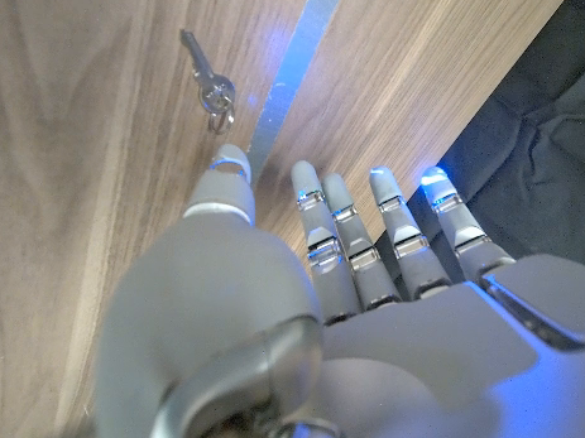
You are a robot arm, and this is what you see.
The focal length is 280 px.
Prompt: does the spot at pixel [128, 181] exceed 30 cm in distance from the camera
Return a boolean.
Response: False

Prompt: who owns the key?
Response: Can't tell from the photo

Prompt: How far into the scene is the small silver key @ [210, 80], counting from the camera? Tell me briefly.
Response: 16 cm, roughly.

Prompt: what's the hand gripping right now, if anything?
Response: Nothing, it's open and empty

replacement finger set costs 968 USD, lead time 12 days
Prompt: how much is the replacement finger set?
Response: The replacement finger set costs 968 USD.

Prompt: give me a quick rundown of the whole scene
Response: A grey robotic hand with silver joints reaches over a wood-grain surface, with blue light glowing on some of its fingers. Metal key hardware with a ring lies on the wood beyond the thumb, next to a bluish reflective strip. Dark wrinkled fabric is visible on the right.

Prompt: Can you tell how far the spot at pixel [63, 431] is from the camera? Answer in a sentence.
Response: It's 31 cm away.

